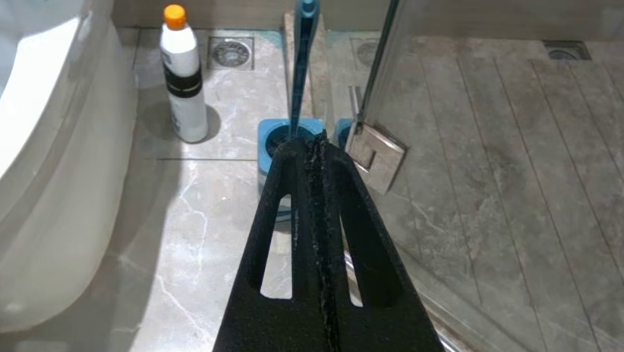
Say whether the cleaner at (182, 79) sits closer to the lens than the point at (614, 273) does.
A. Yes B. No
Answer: B. No
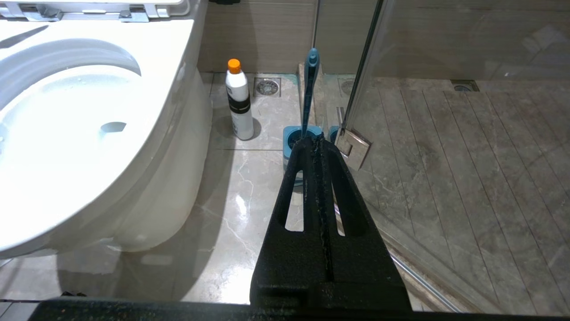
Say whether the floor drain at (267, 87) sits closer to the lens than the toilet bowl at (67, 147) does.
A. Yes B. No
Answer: B. No
